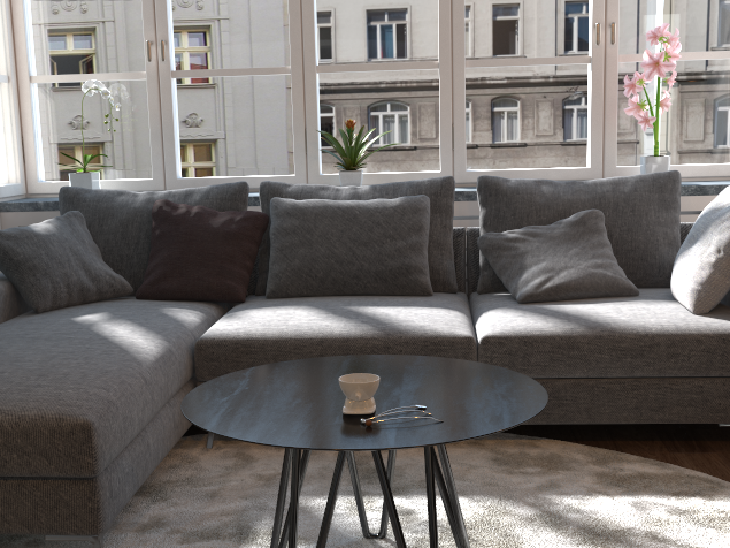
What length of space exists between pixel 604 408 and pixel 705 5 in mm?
52292

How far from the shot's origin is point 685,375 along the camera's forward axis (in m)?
3.33

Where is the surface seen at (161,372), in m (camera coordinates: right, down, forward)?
(-0.62, 0.30, 3.09)

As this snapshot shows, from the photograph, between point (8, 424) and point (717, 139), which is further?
point (717, 139)

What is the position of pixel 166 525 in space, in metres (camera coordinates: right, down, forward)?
(-0.56, 0.70, 2.80)

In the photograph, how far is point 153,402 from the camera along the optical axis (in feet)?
9.69

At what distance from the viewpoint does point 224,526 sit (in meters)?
2.78

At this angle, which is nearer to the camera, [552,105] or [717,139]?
[717,139]

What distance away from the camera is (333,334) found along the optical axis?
342cm

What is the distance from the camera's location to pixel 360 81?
59959mm

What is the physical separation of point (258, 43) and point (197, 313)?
58195 millimetres

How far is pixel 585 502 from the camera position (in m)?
2.90

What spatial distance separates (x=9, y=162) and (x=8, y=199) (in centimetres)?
1740

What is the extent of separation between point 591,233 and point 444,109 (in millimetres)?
1099

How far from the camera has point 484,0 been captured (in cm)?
5736

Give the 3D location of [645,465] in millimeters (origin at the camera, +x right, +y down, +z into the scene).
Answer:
(888, 607, 3214)

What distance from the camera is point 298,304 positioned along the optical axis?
3840 mm

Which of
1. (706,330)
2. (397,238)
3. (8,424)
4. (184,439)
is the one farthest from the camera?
(397,238)

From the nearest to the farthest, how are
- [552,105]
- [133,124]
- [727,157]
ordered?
[727,157] < [552,105] < [133,124]

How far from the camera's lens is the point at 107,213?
168 inches

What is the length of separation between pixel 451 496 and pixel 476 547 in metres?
0.28

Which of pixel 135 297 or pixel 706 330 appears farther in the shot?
pixel 135 297

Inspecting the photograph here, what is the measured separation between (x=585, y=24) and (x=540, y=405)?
5637cm
